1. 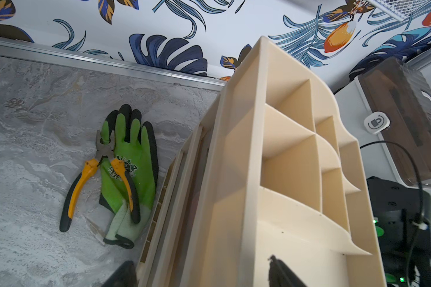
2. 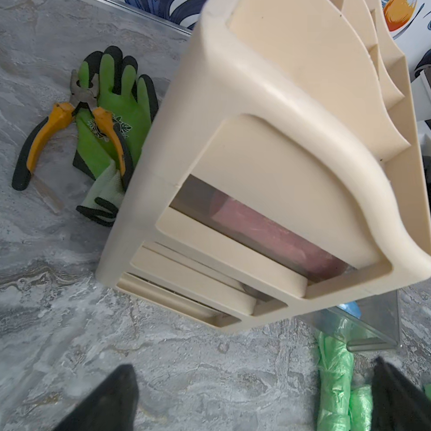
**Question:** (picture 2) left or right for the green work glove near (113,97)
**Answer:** My answer: left.

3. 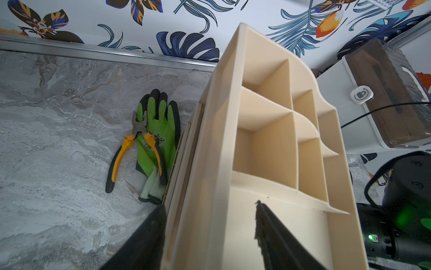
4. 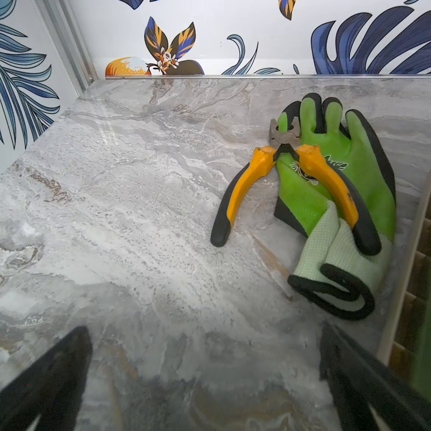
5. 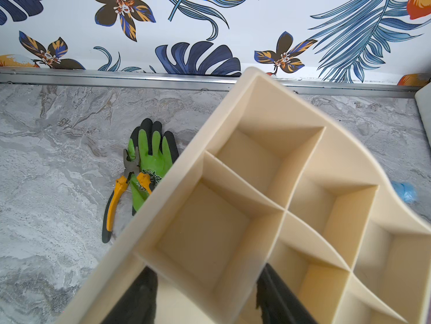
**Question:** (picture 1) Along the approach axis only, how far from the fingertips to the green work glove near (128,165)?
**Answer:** About 0.244 meters, forward only.

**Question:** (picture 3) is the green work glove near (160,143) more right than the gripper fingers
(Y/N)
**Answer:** N

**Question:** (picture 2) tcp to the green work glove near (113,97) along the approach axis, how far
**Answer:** Something like 0.334 meters.

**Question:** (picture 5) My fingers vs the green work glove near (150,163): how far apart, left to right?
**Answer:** 0.108 meters left, approximately.

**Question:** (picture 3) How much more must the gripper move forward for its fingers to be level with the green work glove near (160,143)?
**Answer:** Approximately 0.221 meters.

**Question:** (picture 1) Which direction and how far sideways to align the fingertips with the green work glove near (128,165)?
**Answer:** Just about 0.133 meters left.

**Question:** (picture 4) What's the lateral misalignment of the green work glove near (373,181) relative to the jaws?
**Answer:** Something like 0.137 meters right.

